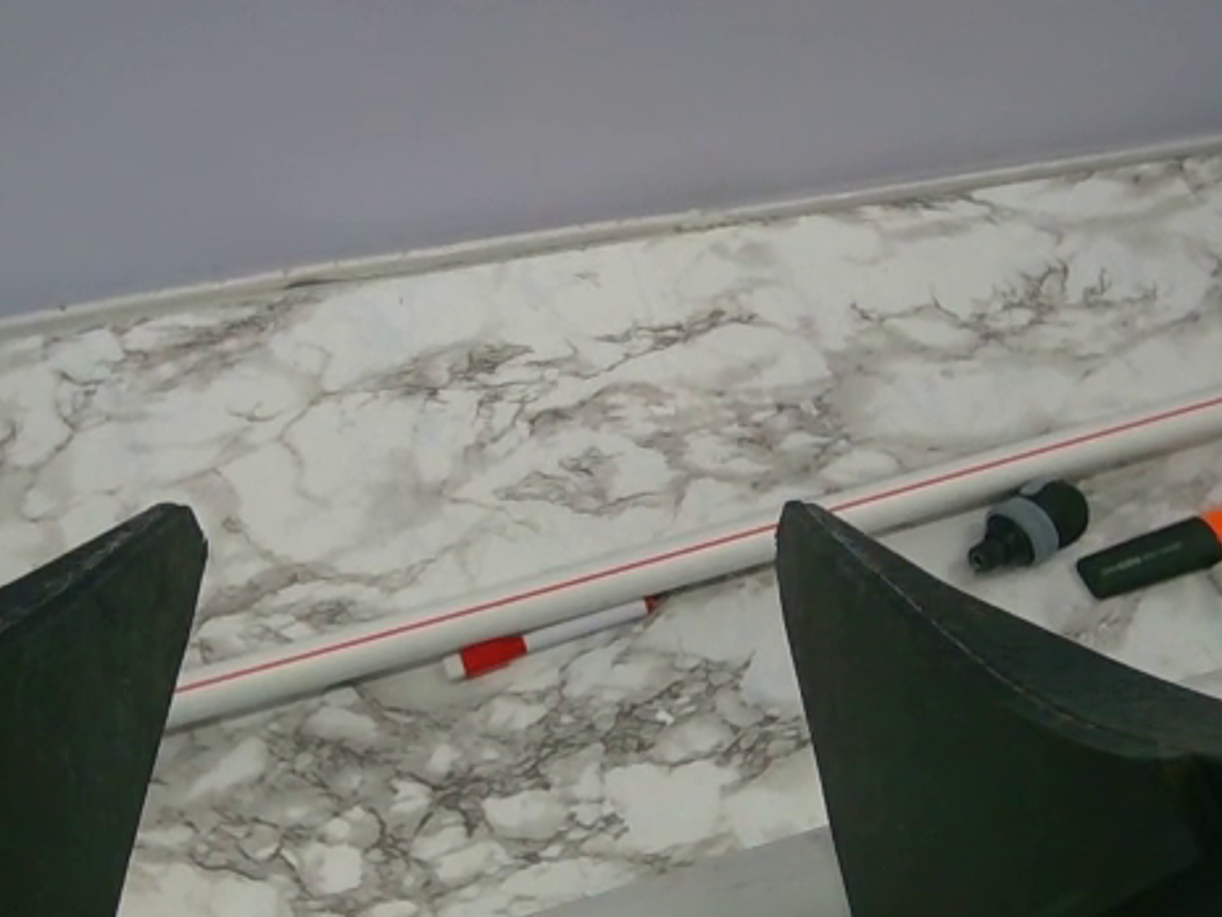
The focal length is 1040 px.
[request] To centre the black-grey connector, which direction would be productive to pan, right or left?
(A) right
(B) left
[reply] (A) right
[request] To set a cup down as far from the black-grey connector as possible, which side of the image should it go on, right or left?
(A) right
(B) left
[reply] (B) left
